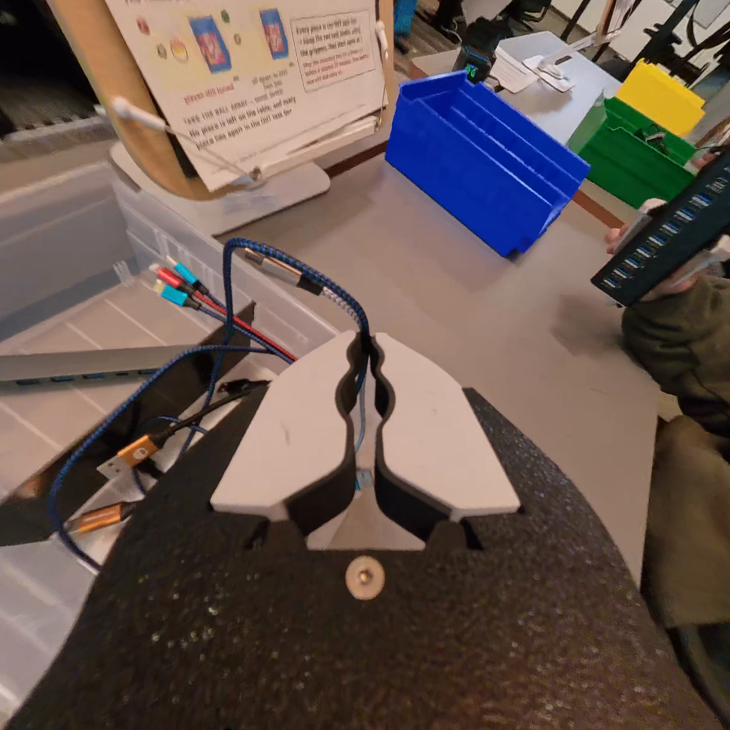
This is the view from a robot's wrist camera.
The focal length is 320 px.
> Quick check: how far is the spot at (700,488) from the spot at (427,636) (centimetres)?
50.3 centimetres
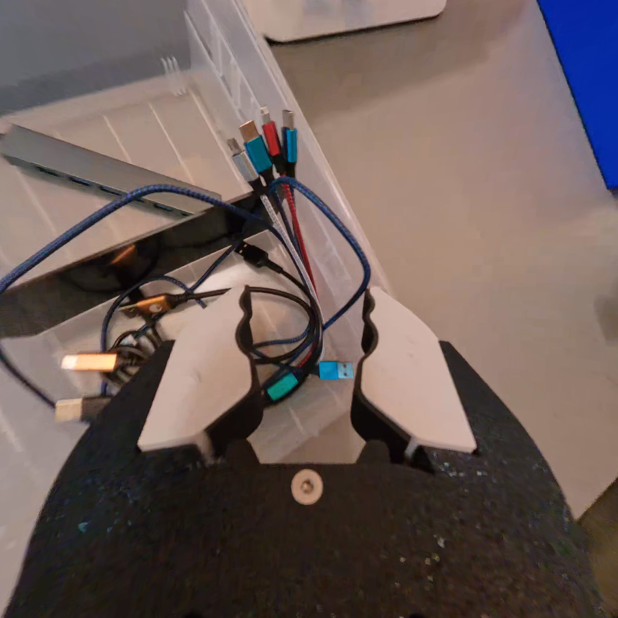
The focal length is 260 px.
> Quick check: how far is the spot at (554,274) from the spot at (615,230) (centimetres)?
12.2 centimetres
